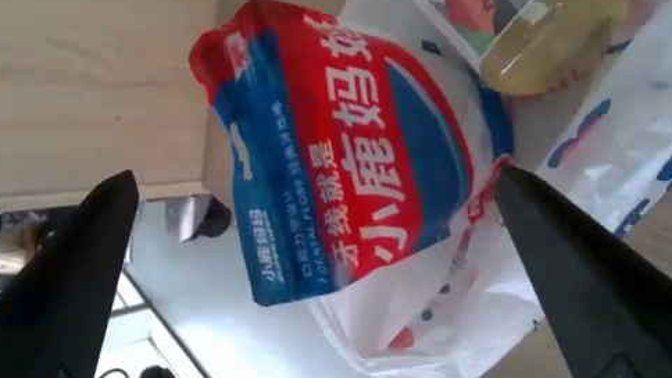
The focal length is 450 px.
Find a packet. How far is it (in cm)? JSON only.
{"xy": [317, 127], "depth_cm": 20.8}
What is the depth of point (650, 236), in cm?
21.1
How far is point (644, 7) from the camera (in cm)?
19.3
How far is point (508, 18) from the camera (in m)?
0.209
